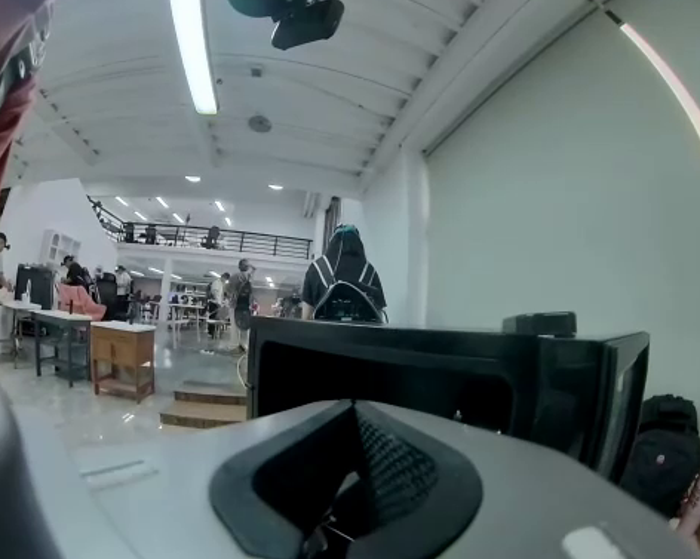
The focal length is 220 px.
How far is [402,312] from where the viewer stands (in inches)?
67.11

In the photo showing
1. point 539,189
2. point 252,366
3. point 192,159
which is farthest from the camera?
point 192,159

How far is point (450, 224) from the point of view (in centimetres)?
154.4

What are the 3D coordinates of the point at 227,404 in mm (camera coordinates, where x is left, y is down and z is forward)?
(1165, 1164, 1780)

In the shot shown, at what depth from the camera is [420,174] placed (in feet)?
6.12

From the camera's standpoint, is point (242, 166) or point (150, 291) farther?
point (150, 291)

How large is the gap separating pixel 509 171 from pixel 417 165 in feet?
3.16

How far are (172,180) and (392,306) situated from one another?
628.8cm

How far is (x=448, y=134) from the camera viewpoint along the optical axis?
1593 millimetres

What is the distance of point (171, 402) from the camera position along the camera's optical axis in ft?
5.24

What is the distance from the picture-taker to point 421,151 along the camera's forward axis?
6.287 ft

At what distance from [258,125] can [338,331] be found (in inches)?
81.34

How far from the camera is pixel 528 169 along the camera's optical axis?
0.94 m

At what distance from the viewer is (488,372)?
144mm

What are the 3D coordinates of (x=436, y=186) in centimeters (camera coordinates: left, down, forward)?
(-71.7, -78.5, 172.7)

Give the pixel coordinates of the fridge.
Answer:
(396,364)

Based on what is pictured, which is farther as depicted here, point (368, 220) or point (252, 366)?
point (368, 220)

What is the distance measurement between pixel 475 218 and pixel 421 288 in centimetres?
64.6
